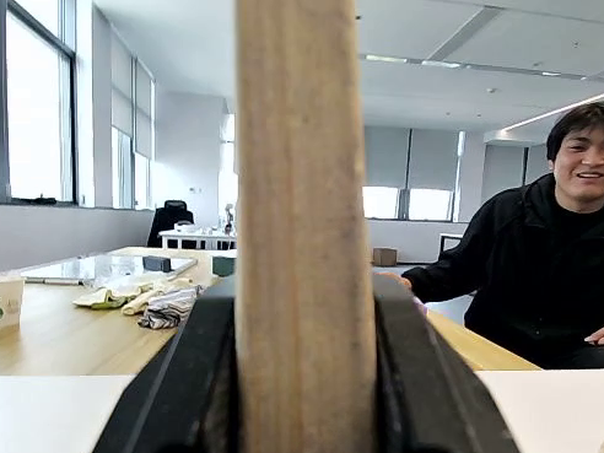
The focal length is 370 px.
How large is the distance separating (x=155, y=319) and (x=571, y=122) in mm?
1038

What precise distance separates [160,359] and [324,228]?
1.35 inches

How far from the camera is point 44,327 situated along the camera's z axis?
47.5 centimetres

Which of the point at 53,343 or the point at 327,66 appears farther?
the point at 53,343

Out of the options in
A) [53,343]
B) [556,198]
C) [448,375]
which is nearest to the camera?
[448,375]

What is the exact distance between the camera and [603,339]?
0.829 meters

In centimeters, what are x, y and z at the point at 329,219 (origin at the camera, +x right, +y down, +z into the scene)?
(0.5, -0.1, 6.2)

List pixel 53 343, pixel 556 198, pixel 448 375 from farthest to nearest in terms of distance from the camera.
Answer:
pixel 556 198 → pixel 53 343 → pixel 448 375

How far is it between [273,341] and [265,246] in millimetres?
16

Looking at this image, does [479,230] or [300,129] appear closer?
[300,129]

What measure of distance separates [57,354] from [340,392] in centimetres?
45.7

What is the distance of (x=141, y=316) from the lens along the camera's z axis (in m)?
0.540

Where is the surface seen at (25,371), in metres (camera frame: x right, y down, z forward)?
(-0.275, 0.144, 0.361)

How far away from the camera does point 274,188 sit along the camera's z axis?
2.46 inches

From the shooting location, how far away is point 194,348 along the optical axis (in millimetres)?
61

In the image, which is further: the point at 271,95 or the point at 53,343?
the point at 53,343

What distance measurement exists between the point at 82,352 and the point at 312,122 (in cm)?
45.6

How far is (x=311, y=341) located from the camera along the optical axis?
5.9 centimetres

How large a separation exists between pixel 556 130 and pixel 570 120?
3.4 cm

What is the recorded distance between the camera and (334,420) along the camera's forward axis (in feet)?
0.192

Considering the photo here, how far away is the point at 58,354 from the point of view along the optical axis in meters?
0.404

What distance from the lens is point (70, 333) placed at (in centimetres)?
45.9

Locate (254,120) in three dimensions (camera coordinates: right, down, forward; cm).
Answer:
(-0.8, -1.8, 6.4)
